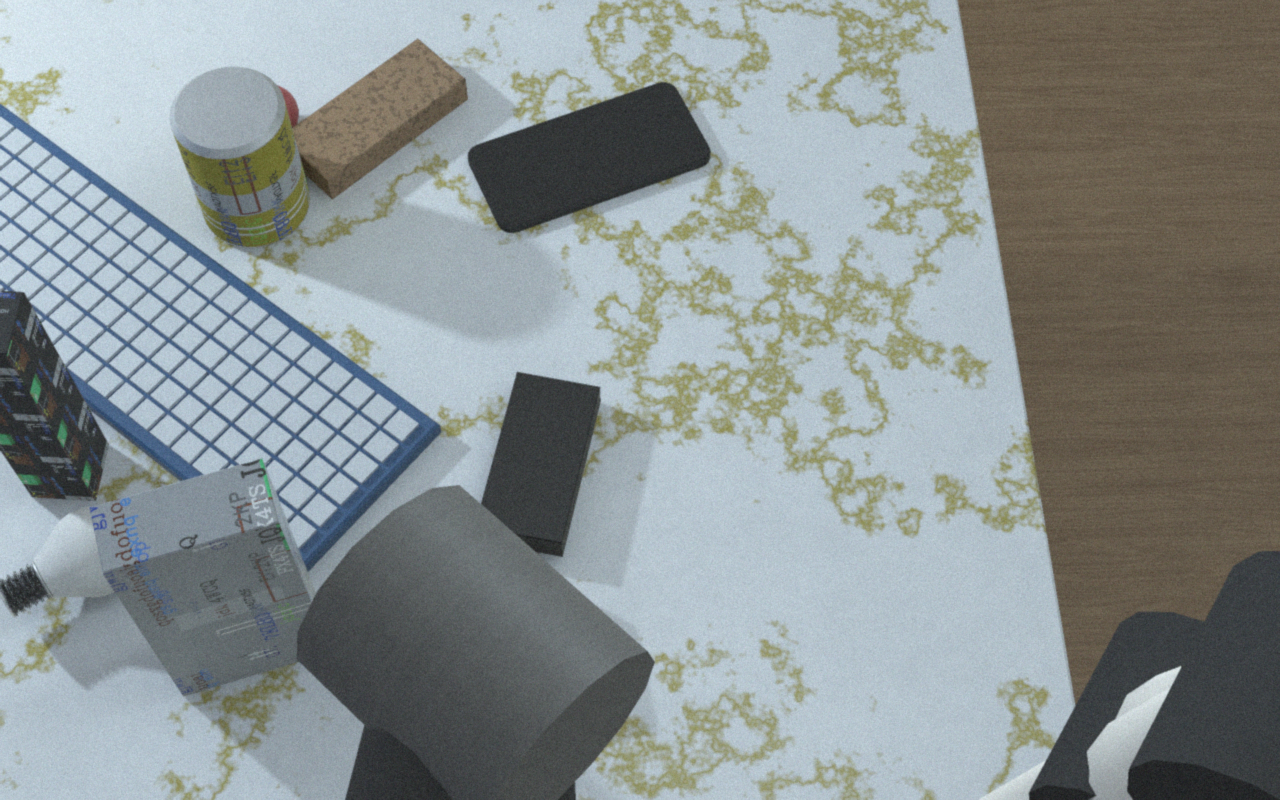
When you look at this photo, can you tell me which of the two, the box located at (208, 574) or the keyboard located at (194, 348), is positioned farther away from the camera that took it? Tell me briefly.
Looks like the keyboard.
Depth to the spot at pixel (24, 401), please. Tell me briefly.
Roughly 1.008 metres.
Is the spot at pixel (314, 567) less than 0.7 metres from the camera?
No
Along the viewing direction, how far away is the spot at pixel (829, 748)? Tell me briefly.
That's 1.049 metres.
